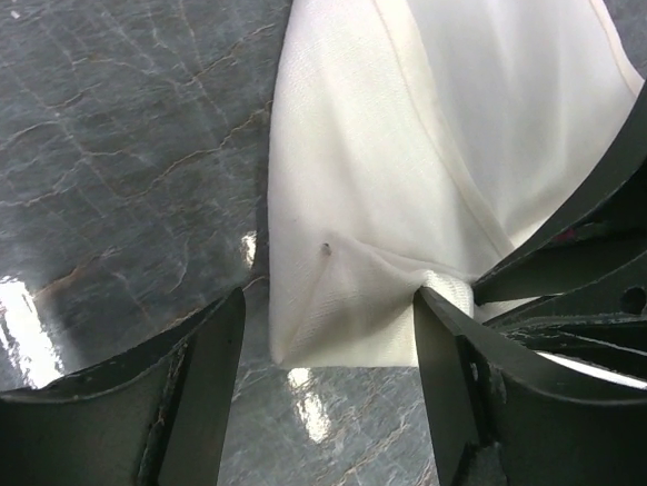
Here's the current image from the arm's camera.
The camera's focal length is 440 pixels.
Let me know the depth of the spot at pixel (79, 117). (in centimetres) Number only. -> 14.1
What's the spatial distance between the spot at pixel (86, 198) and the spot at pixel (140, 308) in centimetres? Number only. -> 4.0
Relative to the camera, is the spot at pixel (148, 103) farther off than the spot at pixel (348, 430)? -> no
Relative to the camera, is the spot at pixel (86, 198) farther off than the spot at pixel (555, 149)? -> no
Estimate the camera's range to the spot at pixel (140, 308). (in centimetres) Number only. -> 14.7
